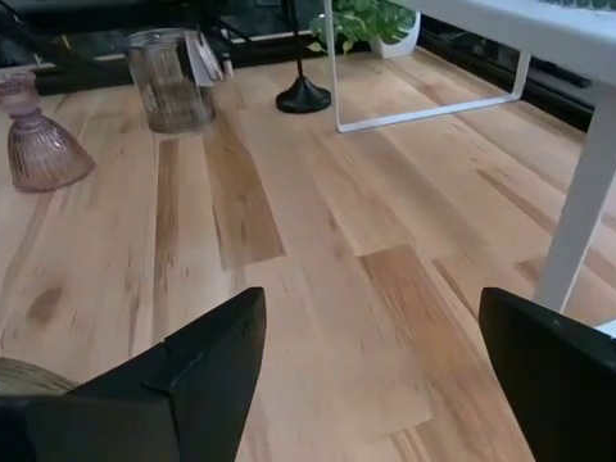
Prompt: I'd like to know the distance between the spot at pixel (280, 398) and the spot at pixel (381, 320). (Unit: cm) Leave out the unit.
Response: 7.3

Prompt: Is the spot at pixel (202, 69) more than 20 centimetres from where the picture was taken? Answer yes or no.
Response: yes

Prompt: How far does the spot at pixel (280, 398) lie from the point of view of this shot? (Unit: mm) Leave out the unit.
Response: 209

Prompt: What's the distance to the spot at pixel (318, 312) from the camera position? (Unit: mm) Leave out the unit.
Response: 249

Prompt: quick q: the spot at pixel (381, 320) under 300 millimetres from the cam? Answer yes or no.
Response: yes

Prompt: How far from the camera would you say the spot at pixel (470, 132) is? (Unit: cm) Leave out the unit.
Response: 41.4

